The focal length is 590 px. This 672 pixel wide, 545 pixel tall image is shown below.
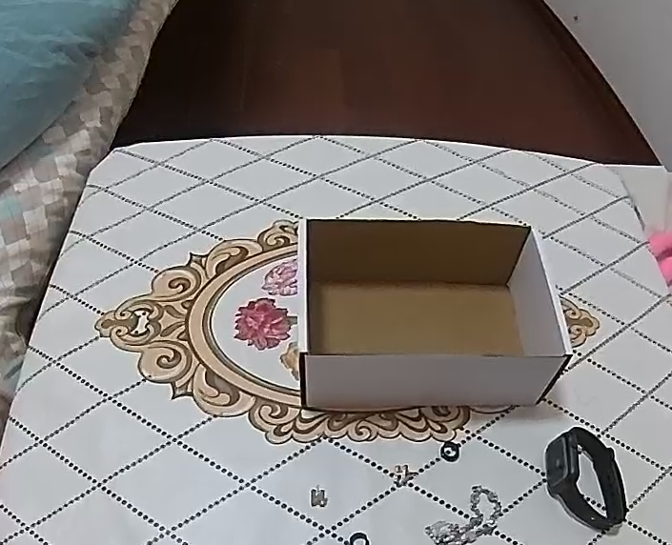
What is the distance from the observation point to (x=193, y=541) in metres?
0.338

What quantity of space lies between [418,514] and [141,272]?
30.0cm

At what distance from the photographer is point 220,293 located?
46.8cm

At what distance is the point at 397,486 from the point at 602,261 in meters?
0.302

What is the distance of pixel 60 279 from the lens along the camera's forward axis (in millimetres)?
478

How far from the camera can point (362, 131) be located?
53.20 inches

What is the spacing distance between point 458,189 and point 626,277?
181mm

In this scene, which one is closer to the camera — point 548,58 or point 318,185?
point 318,185

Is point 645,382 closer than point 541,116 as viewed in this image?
Yes

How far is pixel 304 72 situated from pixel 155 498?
4.455ft

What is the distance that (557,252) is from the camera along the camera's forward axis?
51.6 cm

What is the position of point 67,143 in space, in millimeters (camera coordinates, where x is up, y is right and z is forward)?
(162, -296, 607)

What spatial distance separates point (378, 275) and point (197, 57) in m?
1.348

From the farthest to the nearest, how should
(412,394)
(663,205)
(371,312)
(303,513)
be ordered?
(663,205), (371,312), (412,394), (303,513)

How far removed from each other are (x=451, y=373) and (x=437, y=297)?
0.108 meters

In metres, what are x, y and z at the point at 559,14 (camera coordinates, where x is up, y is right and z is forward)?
(0.920, 0.723, 1.754)

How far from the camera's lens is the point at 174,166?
0.574m

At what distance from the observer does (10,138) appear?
1.718 ft

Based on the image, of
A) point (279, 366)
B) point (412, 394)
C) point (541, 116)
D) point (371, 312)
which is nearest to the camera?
point (412, 394)

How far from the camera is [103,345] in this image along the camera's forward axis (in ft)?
1.421

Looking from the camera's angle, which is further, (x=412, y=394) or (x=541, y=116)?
(x=541, y=116)

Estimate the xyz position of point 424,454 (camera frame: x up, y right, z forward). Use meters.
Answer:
(-0.123, 0.062, 0.384)

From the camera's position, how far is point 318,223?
1.403 feet
